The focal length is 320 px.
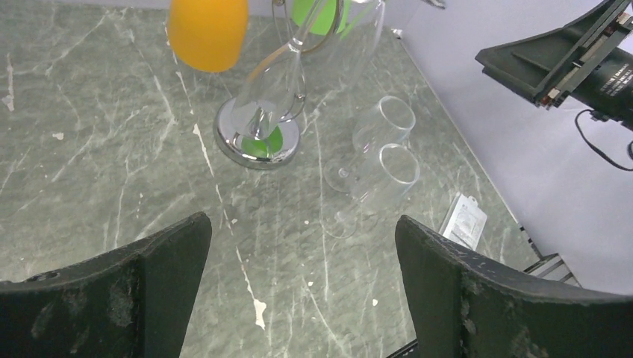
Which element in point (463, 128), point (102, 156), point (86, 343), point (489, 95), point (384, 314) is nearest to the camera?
point (86, 343)

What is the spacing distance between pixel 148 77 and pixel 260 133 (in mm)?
222

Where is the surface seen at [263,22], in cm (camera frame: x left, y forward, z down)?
(11.4, 70.3, -34.9)

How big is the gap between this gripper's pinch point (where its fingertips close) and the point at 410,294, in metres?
0.056

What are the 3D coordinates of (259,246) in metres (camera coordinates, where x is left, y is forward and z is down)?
(0.080, 0.460, 0.093)

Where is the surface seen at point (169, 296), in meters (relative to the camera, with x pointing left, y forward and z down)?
(0.049, 0.107, 0.038)

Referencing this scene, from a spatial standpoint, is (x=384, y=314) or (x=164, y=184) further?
(x=384, y=314)

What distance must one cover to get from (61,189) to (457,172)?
0.705 m

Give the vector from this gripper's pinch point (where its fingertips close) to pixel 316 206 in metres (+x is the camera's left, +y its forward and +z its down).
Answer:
(-0.008, 0.380, 0.024)

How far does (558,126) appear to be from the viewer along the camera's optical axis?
0.651 meters

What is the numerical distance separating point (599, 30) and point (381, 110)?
8.77 inches

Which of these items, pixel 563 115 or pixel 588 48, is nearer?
pixel 588 48

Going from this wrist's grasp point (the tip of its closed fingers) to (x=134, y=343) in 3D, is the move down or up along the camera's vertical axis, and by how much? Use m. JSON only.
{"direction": "down", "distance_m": 0.027}

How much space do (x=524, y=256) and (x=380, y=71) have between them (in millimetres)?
517

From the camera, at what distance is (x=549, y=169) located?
0.680 metres

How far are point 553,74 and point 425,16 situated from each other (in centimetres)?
64.8

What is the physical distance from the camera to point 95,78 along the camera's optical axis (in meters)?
0.487

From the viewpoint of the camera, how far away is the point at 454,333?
0.086 m

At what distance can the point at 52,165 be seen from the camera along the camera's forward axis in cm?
40.8

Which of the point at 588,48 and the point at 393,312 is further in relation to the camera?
the point at 393,312

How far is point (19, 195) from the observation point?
0.378 meters

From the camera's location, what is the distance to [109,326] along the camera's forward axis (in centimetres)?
7.6

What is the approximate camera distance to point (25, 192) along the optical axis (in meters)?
0.383

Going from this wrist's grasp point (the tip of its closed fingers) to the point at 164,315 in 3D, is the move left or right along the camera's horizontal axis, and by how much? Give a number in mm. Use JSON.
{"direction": "left", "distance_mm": 43}

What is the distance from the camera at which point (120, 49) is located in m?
0.529

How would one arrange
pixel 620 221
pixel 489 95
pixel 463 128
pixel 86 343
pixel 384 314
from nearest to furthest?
pixel 86 343
pixel 384 314
pixel 620 221
pixel 489 95
pixel 463 128

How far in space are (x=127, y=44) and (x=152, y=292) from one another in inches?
22.92
